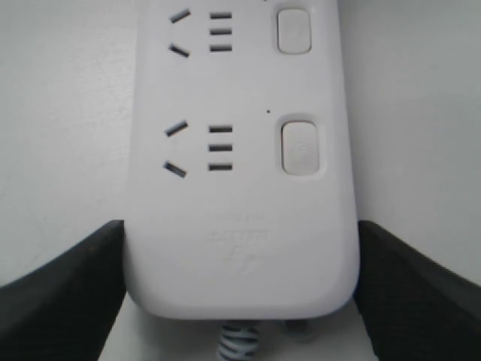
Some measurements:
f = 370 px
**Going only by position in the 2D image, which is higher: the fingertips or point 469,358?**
The fingertips

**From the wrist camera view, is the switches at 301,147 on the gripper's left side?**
No

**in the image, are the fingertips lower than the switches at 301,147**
Yes

